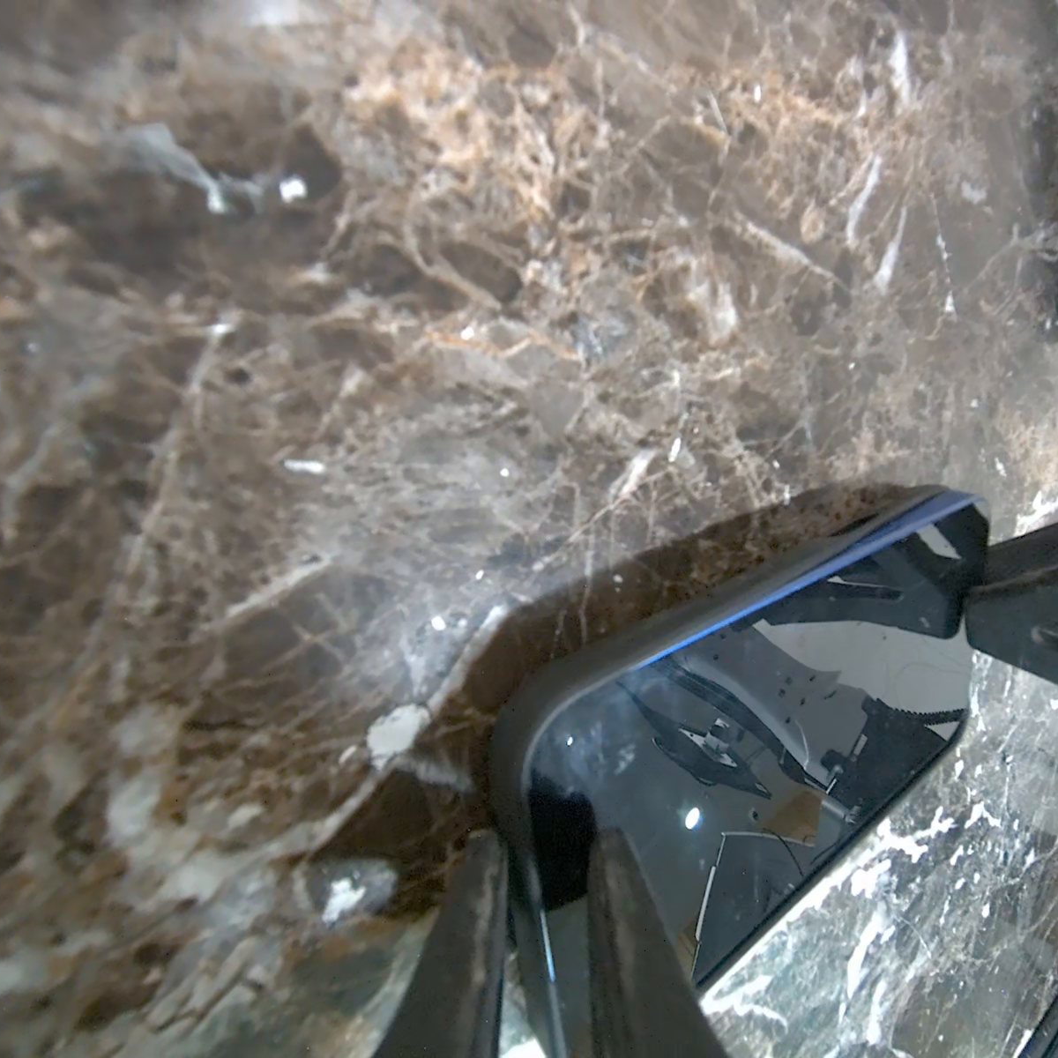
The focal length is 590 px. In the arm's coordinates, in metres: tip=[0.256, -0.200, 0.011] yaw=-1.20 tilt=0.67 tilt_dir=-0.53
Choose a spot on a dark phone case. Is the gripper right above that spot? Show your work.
Dark phone case: pixel (510, 733)
Spot straight below the gripper: (537, 872)
Offset right in the picture ≈ -0.003 m
Offset up in the picture ≈ 0.022 m
Picture right, in the arm's axes = (cos(yaw), sin(yaw)) = (cos(-1.20), sin(-1.20)) = (0.362, -0.932)
Picture up, in the arm's axes = (-sin(yaw), cos(yaw)) = (0.932, 0.362)
Move = offset right × picture right + offset up × picture up = -0.003 × (0.362, -0.932) + 0.022 × (0.932, 0.362) = (0.019, 0.011) m
New position = tip + move = (0.256, -0.200) + (0.019, 0.011) = (0.275, -0.189) m
Distance to move = √(0.019² + 0.011²) = 0.022 m
Lined up (within 0.02 m)? 0.022 ≥ 0.02, so no
